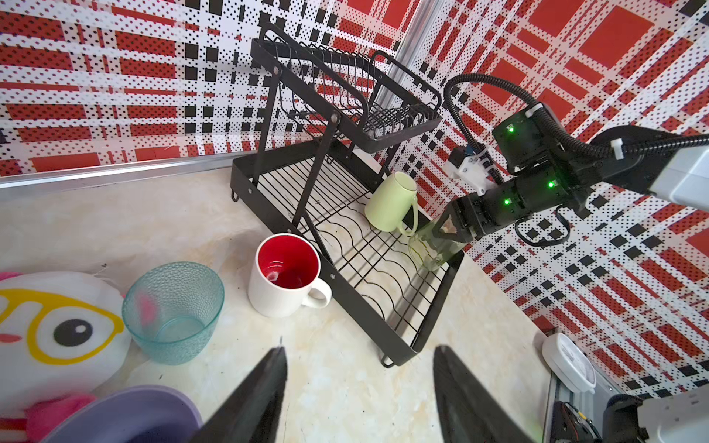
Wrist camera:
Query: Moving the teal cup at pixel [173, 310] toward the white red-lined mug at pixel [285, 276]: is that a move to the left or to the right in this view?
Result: right
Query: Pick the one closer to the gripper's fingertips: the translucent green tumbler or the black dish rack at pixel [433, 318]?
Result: black dish rack
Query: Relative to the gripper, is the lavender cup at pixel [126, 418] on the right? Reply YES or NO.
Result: NO
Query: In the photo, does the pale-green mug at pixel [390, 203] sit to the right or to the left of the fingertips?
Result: right
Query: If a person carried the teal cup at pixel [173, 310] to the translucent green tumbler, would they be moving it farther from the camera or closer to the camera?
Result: farther
